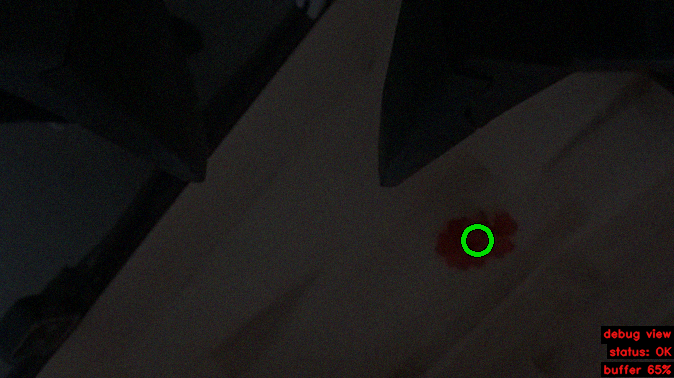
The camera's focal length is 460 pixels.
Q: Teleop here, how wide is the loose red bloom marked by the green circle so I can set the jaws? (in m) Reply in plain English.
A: About 0.036 metres.
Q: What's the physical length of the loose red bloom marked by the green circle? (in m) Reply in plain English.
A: Somewhere around 0.055 metres.
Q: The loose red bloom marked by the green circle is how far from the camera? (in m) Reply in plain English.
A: I'd estimate 0.308 metres.
